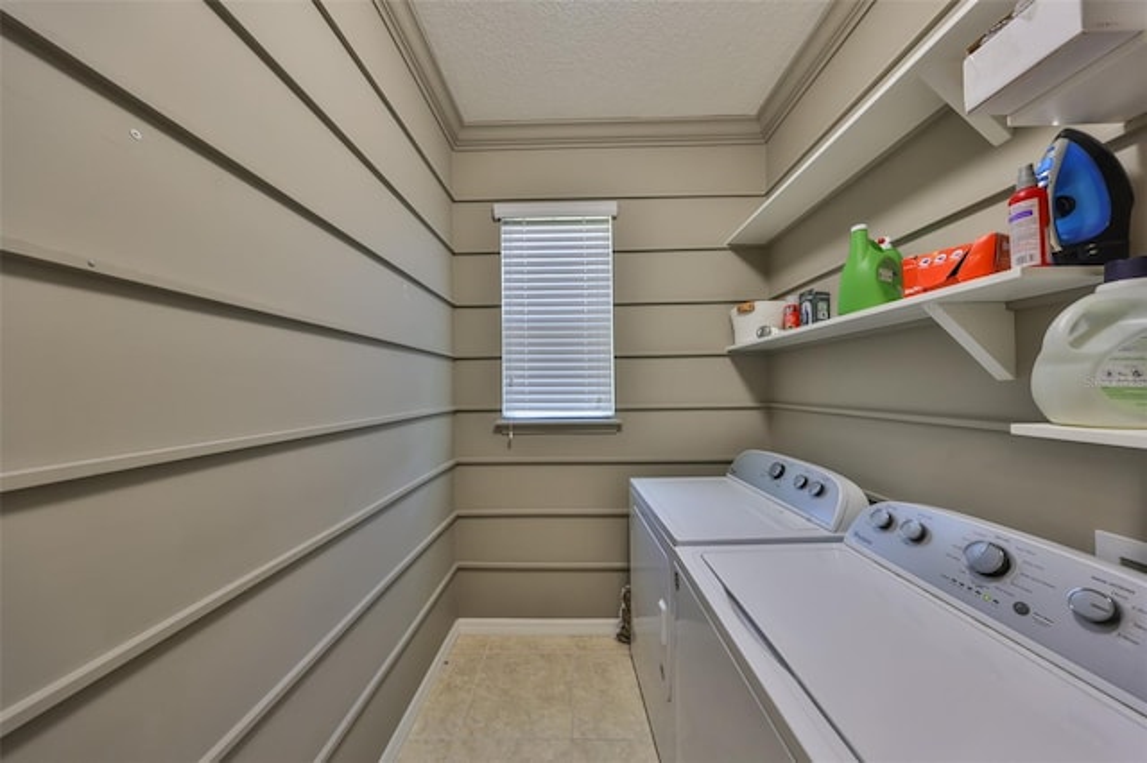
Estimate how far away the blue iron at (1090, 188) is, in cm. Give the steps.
Edge pixels: (1074, 128), (1100, 265)
Real span parallel to the image plane ~ 24.4 cm
Apparent span = sqrt((1100 - 1074)**2 + (265 - 128)**2) = 139 px
Focal length ~ 410 px
Depth = focal length * real span / apparent span = 410 * 24.4 / 139 = 72.0 cm
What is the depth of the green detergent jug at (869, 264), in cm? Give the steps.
Edge pixels: (862, 224), (862, 310)
Real span parallel to the image plane ~ 24.9 cm
Apparent span = 310 - 224 = 86 px
Depth = focal length * real span / apparent span = 410 * 24.9 / 86 = 118.7 cm
